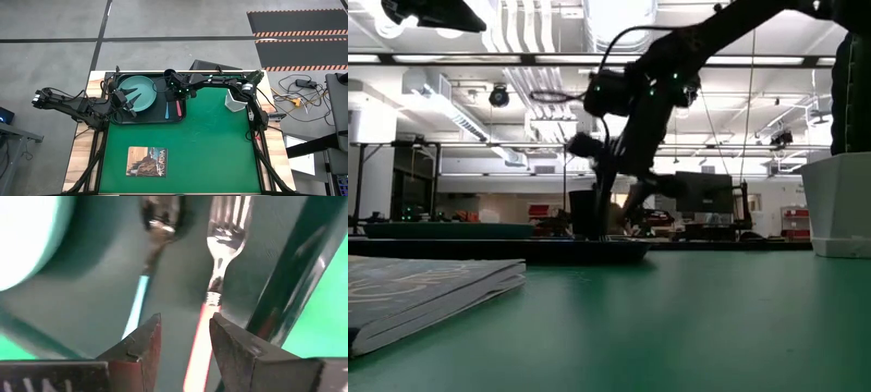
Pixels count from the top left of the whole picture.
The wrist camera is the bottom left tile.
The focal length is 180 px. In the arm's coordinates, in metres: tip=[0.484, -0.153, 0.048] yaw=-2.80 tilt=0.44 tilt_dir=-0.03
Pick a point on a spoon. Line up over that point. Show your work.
Spoon: at (140, 297)
Where the gripper would land: (204, 307)
Offset right in the image ≈ -0.062 m
Offset up in the image ≈ 0.003 m
Image right, in the arm's axes = (cos(yaw), sin(yaw)) = (cos(-2.80), sin(-2.80)) = (-0.942, -0.335)
Image up, in the arm's axes = (-sin(yaw), cos(yaw)) = (0.335, -0.942)
Move = offset right · image right + offset up · image up = -0.062 · (-0.942, -0.335) + 0.003 · (0.335, -0.942) = (0.059, 0.018) m
New position = tip + move = (0.484, -0.153) + (0.059, 0.018) = (0.543, -0.135) m
Distance to move = √(0.059² + 0.018²) = 0.062 m
Lined up before the move (within 0.02 m)? 0.062 ≥ 0.02, so no
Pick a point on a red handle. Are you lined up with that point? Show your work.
Red handle: at (196, 345)
Where the gripper would land: (204, 307)
Offset right in the image ≈ -0.004 m
Offset up in the image ≈ -0.033 m
Image right, in the arm's axes = (cos(yaw), sin(yaw)) = (cos(-2.80), sin(-2.80)) = (-0.942, -0.335)
Image up, in the arm's axes = (-sin(yaw), cos(yaw)) = (0.335, -0.942)
Move = offset right · image right + offset up · image up = -0.004 · (-0.942, -0.335) + (-0.033) · (0.335, -0.942) = (-0.007, 0.032) m
New position = tip + move = (0.484, -0.153) + (-0.007, 0.032) = (0.477, -0.121) m
Distance to move = √((-0.007)² + 0.032²) = 0.033 m
Lined up (within 0.02 m)? 0.033 ≥ 0.02, so no
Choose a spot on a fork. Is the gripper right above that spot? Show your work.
Fork: at (218, 260)
Where the gripper would land: (204, 307)
Offset right in the image ≈ 0.009 m
Offset up in the image ≈ 0.037 m
Image right, in the arm's axes = (cos(yaw), sin(yaw)) = (cos(-2.80), sin(-2.80)) = (-0.942, -0.335)
Image up, in the arm's axes = (-sin(yaw), cos(yaw)) = (0.335, -0.942)
Move = offset right · image right + offset up · image up = 0.009 · (-0.942, -0.335) + 0.037 · (0.335, -0.942) = (0.004, -0.038) m
New position = tip + move = (0.484, -0.153) + (0.004, -0.038) = (0.488, -0.191) m
Distance to move = √(0.004² + (-0.038)²) = 0.038 m
Lined up (within 0.02 m)? 0.038 ≥ 0.02, so no
